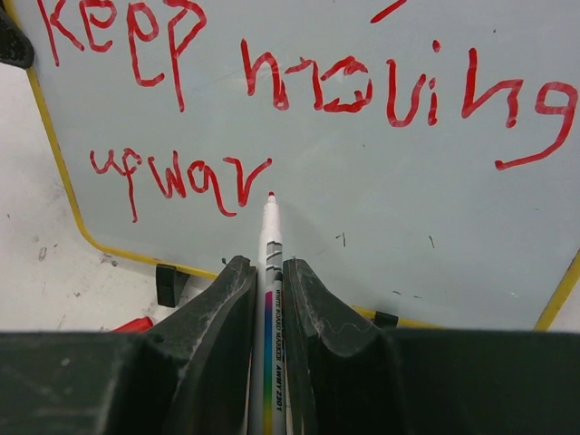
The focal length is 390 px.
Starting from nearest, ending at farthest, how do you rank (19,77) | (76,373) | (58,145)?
1. (76,373)
2. (58,145)
3. (19,77)

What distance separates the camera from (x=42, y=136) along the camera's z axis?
0.365 m

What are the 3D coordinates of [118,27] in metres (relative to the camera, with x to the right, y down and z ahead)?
(-0.083, -0.092, 0.186)

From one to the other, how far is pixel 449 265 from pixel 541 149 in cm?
7.2

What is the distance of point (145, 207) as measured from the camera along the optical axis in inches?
9.74

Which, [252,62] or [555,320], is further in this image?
[555,320]

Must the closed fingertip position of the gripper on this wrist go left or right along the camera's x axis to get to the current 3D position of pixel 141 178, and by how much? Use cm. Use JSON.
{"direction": "left", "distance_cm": 8.2}

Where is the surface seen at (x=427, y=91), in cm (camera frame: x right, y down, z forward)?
(5.7, -5.2, 16.3)

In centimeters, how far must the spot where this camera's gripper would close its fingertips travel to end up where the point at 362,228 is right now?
7.7

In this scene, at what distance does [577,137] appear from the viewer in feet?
0.514

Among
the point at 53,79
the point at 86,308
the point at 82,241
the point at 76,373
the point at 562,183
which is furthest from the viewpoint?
the point at 82,241

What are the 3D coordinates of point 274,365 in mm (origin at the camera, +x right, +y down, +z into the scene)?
(-4, 41, 109)

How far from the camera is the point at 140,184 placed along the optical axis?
0.238 metres

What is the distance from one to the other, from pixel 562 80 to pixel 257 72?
0.121m

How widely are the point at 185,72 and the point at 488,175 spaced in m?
0.148

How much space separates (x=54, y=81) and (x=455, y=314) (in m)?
0.260

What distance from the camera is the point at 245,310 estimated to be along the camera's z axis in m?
0.097

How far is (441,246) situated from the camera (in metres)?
0.201

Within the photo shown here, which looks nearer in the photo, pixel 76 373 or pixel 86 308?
pixel 76 373

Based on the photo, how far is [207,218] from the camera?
0.778 ft

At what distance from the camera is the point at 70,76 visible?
210 millimetres

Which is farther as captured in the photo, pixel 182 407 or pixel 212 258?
pixel 212 258

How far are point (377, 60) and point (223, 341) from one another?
0.135 meters

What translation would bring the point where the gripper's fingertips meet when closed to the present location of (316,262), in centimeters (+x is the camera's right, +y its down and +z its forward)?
(2.4, 0.8, 8.2)

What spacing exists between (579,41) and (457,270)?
112 mm

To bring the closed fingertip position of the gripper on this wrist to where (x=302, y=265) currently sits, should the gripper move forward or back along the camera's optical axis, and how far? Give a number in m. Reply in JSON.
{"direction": "back", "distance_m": 0.023}

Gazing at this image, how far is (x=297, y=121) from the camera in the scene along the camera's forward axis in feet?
0.611
